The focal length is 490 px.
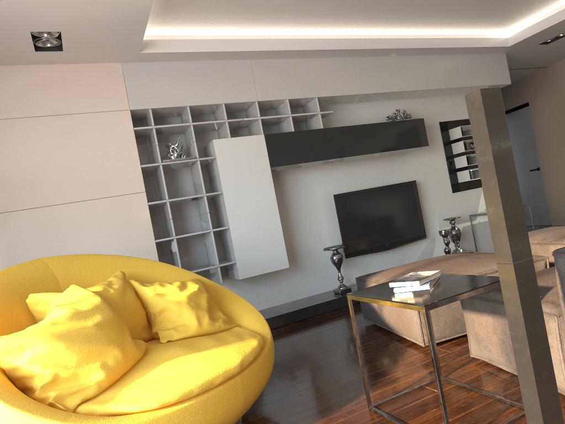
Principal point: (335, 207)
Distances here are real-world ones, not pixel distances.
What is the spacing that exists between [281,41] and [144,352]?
3.19 meters

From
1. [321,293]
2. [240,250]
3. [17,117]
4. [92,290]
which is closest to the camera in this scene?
[92,290]

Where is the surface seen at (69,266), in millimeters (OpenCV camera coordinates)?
(-1463, 328, 2668)

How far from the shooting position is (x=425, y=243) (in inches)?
229

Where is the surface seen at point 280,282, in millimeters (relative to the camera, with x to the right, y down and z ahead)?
(-564, 771, 4940)

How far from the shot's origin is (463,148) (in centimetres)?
595

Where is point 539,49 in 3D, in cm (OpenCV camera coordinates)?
(267, -206, 634)

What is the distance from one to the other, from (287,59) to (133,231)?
7.12ft

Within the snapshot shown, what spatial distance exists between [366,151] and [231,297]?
2566 mm

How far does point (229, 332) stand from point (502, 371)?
144 centimetres

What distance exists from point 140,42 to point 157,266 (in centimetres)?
183

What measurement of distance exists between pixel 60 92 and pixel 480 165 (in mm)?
3543

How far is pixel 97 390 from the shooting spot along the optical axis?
193 cm

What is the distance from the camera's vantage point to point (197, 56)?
4250 mm

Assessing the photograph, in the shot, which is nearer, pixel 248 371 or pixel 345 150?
pixel 248 371

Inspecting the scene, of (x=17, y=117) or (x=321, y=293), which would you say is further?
(x=321, y=293)

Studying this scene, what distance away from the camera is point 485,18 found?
5.29 m

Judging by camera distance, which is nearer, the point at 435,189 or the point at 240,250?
the point at 240,250

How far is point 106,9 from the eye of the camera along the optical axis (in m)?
3.13

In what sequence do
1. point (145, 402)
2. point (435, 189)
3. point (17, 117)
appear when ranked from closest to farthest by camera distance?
point (145, 402) → point (17, 117) → point (435, 189)

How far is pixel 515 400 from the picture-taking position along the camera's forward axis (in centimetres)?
212

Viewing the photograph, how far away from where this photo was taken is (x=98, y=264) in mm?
2802

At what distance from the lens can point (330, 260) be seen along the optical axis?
522cm
